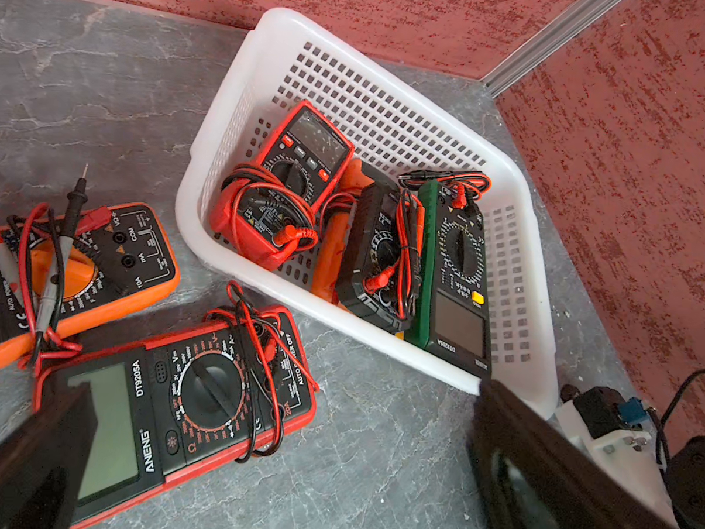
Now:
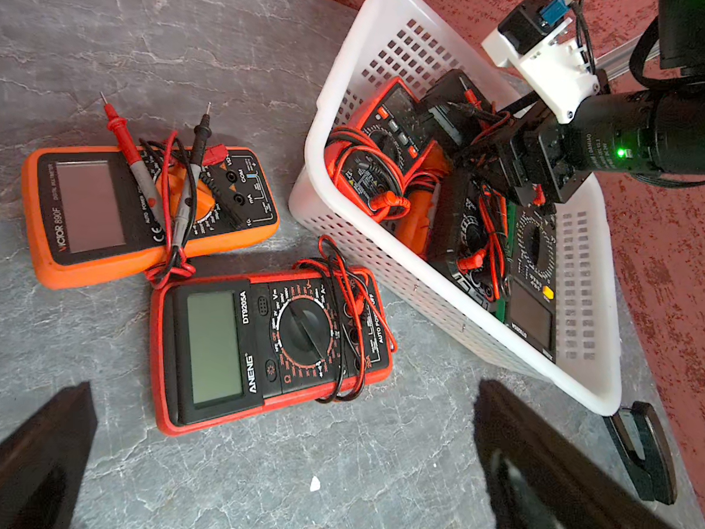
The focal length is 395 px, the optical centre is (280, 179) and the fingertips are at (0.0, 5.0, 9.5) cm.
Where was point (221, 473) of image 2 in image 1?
out of view
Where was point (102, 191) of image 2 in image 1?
out of view
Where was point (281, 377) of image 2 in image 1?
[184, 447]
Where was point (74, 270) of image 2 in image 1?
out of view
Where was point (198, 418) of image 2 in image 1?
[88, 513]
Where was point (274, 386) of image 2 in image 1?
[176, 459]
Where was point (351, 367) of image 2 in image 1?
[267, 419]
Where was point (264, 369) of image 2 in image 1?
[163, 442]
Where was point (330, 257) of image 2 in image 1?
[238, 304]
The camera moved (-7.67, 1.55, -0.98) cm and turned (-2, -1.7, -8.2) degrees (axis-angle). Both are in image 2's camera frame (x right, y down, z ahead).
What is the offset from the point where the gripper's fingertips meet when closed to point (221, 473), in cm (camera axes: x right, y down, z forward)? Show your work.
In image 1: out of view, so can't triangulate
Depth ≈ 26.5 cm
Right of the camera ≈ -4.0 cm
Down from the camera ≈ 18.5 cm
From the fingertips = (right, down, depth) - fingertips = (-4.0, 18.5, 26.5) - (0.0, 5.0, 9.5) = (-4.0, 13.5, 17.0) cm
Would the fingertips close on that exact spot? no
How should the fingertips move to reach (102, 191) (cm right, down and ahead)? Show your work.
In image 1: out of view, so can't triangulate
Depth ≈ 24.9 cm
Right of the camera = (x - centre x) · depth / focal length = (102 - 280) · 24.9 / 395 = -11.2 cm
Down from the camera = (y - centre y) · depth / focal length = (191 - 179) · 24.9 / 395 = 0.8 cm
From the fingertips = (right, down, depth) - fingertips = (-11.2, 0.8, 24.9) - (0.0, 5.0, 9.5) = (-11.2, -4.2, 15.4) cm
Would the fingertips close on that exact spot? no
